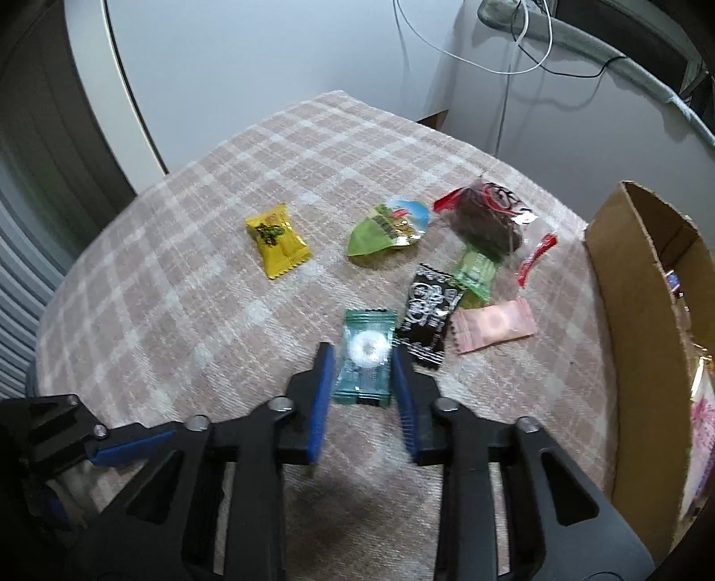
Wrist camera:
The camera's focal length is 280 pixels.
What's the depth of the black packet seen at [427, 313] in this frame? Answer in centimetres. Roughly 12.8 cm
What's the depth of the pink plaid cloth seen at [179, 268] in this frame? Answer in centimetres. Roughly 15.5 cm
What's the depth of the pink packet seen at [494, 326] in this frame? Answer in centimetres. Roughly 12.7 cm
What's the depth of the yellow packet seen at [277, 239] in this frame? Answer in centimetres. Roughly 15.5 cm
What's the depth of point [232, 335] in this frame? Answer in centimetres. Roughly 13.1 cm
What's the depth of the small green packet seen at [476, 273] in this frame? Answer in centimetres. Roughly 14.3 cm
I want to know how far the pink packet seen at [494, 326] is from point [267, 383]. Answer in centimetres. Roughly 11.5 cm
